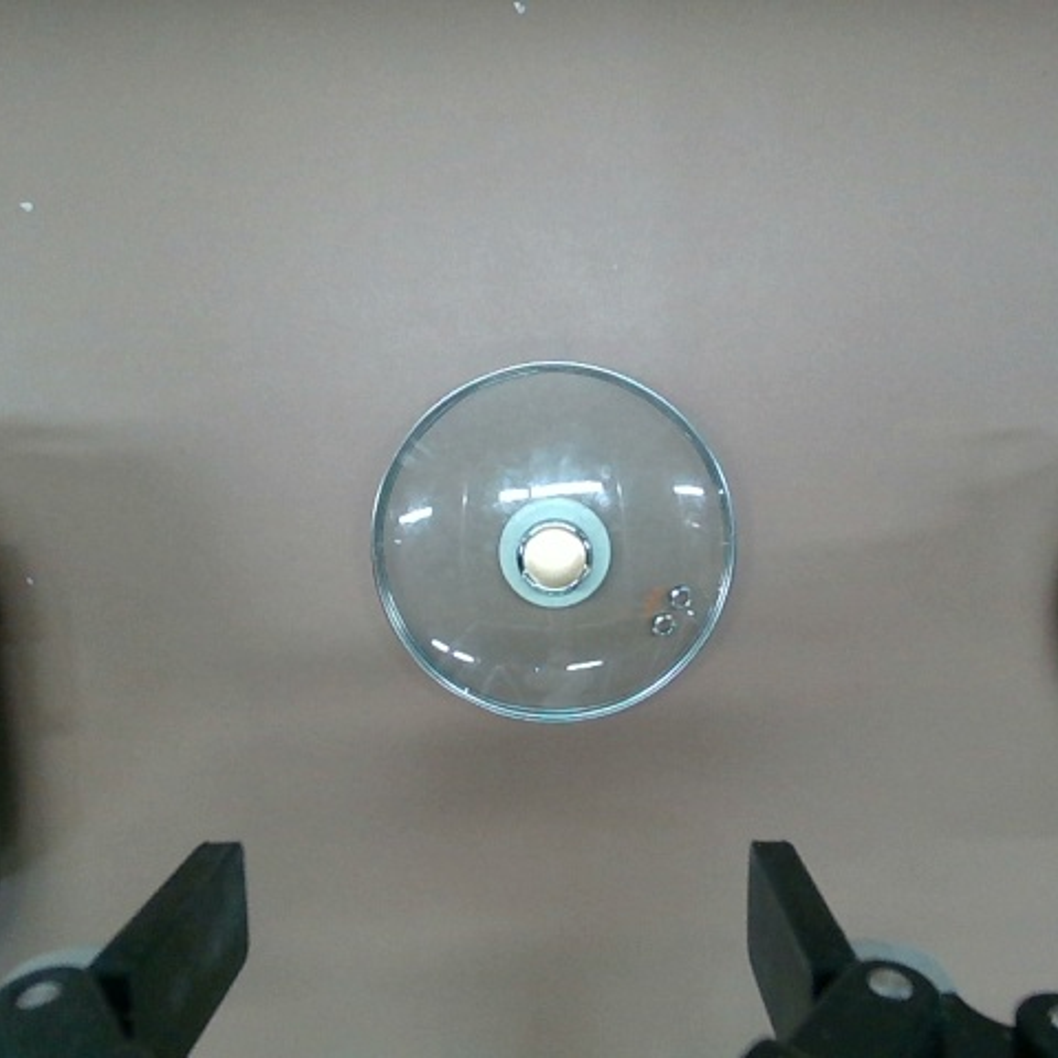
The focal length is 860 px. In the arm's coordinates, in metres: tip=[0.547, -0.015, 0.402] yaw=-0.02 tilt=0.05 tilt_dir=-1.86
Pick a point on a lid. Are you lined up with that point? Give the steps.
Lid: at (554, 556)
Going straight down, the gripper lands at: (544, 562)
Gap right in the picture ~ 0.006 m
Gap up in the picture ~ 0.004 m
Picture right, in the arm's axes = (cos(yaw), sin(yaw)) = (cos(-0.02), sin(-0.02)) = (1.000, -0.020)
Picture up, in the arm's axes = (-sin(yaw), cos(yaw)) = (0.020, 1.000)
Move = gap right * picture right + gap up * picture up = 0.006 * (1.000, -0.020) + 0.004 * (0.020, 1.000) = (0.006, 0.004) m
Goal = tip + move = (0.547, -0.015) + (0.006, 0.004) = (0.553, -0.011) m
Distance to move = sqrt(0.006**2 + 0.004**2) = 0.007 m
Lined up (within 0.02 m)? 0.007 < 0.02, so yes
